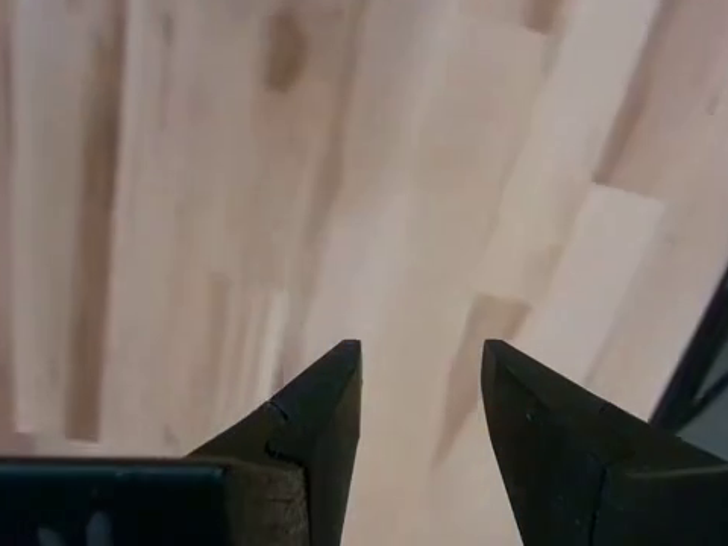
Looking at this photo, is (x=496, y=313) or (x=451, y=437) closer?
(x=496, y=313)

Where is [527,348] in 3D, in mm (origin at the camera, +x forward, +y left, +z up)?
(270, -91, -42)

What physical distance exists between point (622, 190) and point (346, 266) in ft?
0.47

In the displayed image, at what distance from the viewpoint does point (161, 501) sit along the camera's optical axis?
0.04 metres

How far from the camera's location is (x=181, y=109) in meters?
0.22

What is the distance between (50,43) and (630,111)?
25.8 centimetres

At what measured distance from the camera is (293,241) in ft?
0.80

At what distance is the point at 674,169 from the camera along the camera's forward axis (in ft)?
0.78

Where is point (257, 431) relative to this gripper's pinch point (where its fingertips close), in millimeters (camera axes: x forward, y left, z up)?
(-43, 29, -1)

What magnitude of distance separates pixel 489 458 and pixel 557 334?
0.09 m

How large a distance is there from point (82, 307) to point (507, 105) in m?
0.23

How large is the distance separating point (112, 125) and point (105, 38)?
3.5 centimetres

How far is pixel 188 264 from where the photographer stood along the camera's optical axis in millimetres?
245

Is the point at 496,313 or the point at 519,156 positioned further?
the point at 496,313

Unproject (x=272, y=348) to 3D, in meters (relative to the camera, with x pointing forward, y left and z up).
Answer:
(0.263, 0.048, -0.040)

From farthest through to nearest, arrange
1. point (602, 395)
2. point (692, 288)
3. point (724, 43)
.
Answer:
point (602, 395) → point (692, 288) → point (724, 43)

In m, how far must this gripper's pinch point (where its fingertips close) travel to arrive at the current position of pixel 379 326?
0.15

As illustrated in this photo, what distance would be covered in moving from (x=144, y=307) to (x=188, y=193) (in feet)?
0.21

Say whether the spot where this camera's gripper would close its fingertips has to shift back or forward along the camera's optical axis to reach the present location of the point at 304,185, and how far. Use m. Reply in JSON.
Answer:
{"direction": "forward", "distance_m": 0.125}

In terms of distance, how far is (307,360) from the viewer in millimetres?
267

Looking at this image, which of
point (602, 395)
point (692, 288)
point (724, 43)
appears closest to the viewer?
point (724, 43)

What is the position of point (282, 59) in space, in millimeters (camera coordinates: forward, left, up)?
(215, 35, 92)

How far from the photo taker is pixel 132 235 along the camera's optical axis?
0.24 metres

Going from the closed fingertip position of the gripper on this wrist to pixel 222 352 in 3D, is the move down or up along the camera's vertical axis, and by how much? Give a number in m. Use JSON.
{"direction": "down", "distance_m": 0.022}

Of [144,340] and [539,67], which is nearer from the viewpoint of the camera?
[539,67]

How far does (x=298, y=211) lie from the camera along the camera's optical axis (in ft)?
0.78

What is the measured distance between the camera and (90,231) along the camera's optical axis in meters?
0.24
